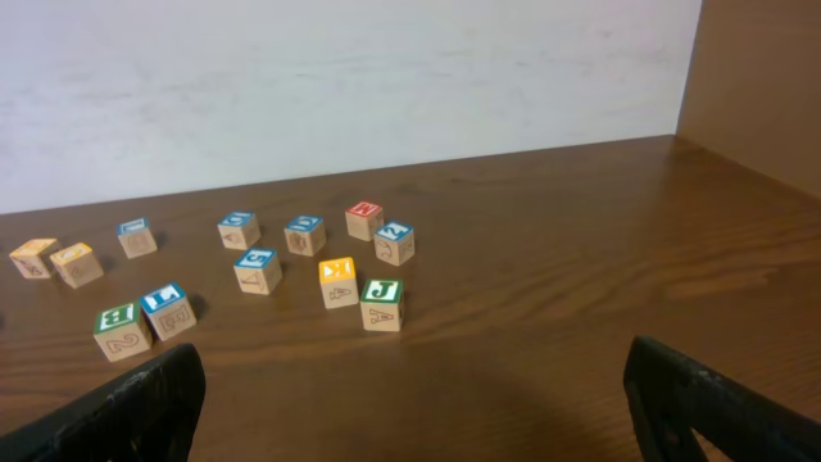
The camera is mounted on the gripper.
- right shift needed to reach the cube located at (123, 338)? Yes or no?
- no
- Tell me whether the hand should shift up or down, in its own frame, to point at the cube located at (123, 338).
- Down.
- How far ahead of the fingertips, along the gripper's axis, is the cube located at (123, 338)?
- Approximately 18 centimetres.
